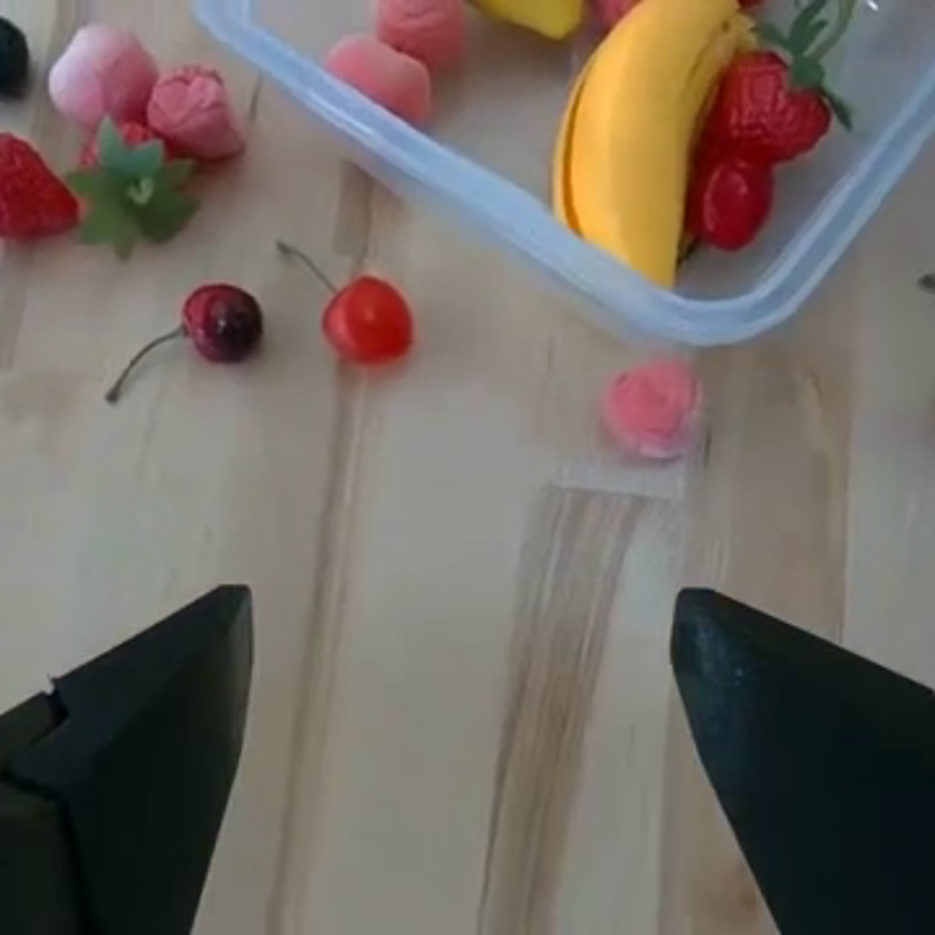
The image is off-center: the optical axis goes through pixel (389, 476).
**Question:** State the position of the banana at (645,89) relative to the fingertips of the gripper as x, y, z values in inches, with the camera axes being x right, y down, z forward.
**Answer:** (2.3, -4.8, 4.4)

